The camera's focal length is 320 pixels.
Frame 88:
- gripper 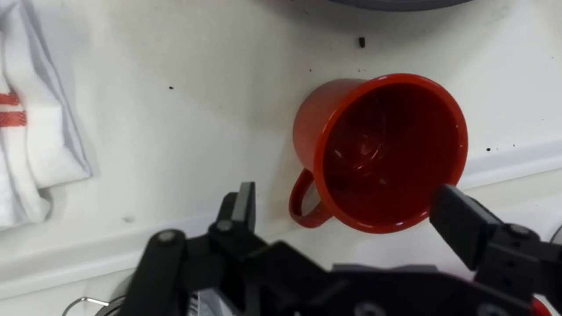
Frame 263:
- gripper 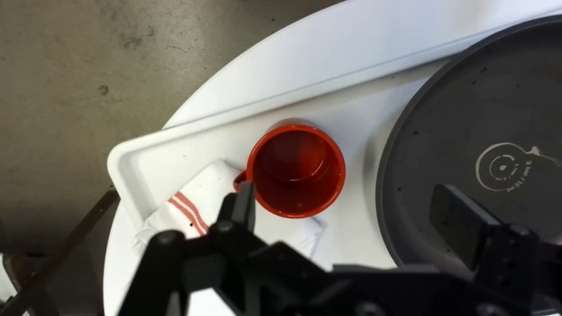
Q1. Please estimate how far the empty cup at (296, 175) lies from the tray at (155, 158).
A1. Measured point to point, the empty cup at (296, 175) and the tray at (155, 158) are 17.4 centimeters apart.

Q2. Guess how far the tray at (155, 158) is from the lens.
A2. The tray at (155, 158) sits 39.1 centimeters from the camera.

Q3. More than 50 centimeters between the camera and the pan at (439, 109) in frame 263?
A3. no

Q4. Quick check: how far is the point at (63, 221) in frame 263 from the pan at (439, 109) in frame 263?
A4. The 3D distance between the point at (63, 221) in frame 263 and the pan at (439, 109) in frame 263 comes to 151.2 centimeters.

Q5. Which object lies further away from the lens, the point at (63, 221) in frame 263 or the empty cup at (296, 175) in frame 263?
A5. Of the point at (63, 221) in frame 263 and the empty cup at (296, 175) in frame 263, the more distant from the viewpoint is the point at (63, 221) in frame 263.

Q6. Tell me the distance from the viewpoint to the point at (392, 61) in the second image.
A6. The range from the camera to the point at (392, 61) in the second image is 32.5 centimeters.

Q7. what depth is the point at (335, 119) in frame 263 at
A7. The picture puts the point at (335, 119) in frame 263 at a depth of 36.9 centimeters.

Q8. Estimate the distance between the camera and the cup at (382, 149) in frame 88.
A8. The range from the camera to the cup at (382, 149) in frame 88 is 24.9 centimeters.

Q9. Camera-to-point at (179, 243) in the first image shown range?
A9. By my estimate, the point at (179, 243) in the first image shown is 10.4 centimeters from the camera.

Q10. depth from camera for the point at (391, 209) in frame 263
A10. Along the camera's viewing axis, the point at (391, 209) in frame 263 is 37.3 centimeters out.

